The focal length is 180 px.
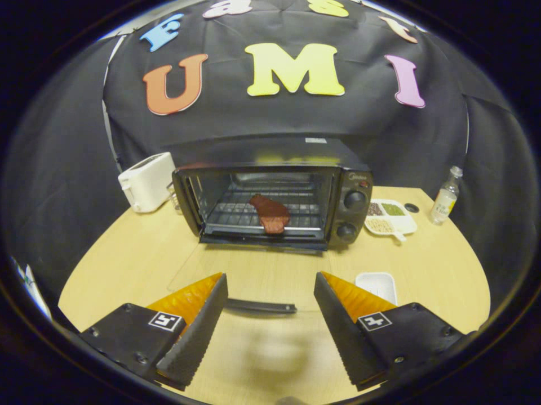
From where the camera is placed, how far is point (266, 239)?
1.146ft

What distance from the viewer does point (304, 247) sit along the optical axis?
0.332 metres

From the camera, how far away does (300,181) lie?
1.642 ft

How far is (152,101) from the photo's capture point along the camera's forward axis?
0.545m

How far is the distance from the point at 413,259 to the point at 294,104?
2.184 ft

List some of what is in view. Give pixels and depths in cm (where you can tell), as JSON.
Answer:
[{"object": "wire rack", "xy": [240, 217]}, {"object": "small clear bottle", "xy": [446, 196]}, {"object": "small white tray", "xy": [377, 284], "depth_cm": 23.8}, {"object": "black toaster oven", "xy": [274, 196]}, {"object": "wooden table", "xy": [443, 275]}, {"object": "white toaster", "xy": [147, 180], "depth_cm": 47.1}]

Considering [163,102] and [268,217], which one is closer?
[268,217]

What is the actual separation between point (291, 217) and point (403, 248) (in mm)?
280

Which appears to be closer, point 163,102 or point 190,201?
point 190,201

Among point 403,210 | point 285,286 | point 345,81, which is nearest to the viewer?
point 285,286

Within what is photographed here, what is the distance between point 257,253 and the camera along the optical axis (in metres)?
0.355

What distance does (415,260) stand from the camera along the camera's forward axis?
0.915ft

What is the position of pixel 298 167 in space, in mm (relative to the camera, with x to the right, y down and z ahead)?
(41, -59, 260)

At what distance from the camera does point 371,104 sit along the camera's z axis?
1.689 feet

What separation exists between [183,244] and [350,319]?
0.400 meters

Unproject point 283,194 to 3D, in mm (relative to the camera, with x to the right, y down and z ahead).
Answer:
(34, -23, 468)

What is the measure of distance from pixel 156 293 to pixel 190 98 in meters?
0.758

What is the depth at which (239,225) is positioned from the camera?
1.227 ft
